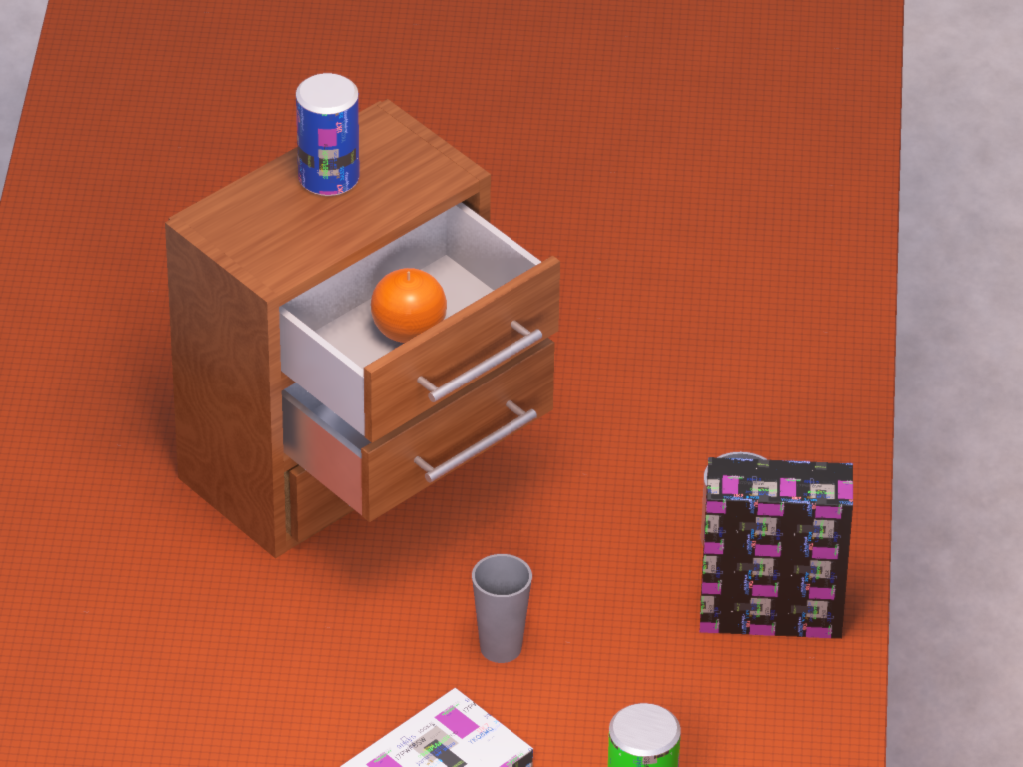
Question: Estimate the distance between the camera and the cup at (502, 605).
(A) 16.3 feet
(B) 45.3 feet
(C) 27.2 feet
(D) 75.4 feet
Answer: A

Question: What's the depth to the can at (327, 134)?
(A) 50.3 feet
(B) 9.3 feet
(C) 28.6 feet
(D) 16.3 feet
Answer: D

Question: What distance separates pixel (1, 634) from the camera?
(A) 16.6 feet
(B) 10.9 feet
Answer: A

Question: Estimate the distance between the camera and pixel (701, 521).
(A) 11.9 feet
(B) 17.0 feet
Answer: B

Question: Please compute the straight-line distance between the box at (776, 547) and the can at (327, 134).
(A) 1.2 feet
(B) 2.1 feet
(C) 3.7 feet
(D) 6.5 feet
Answer: B

Question: The box at (776, 547) — depth?
(A) 40.9 feet
(B) 25.9 feet
(C) 16.4 feet
(D) 64.6 feet
Answer: C

Question: What's the distance to pixel (792, 595) from the camera position?
(A) 16.5 feet
(B) 35.0 feet
Answer: A

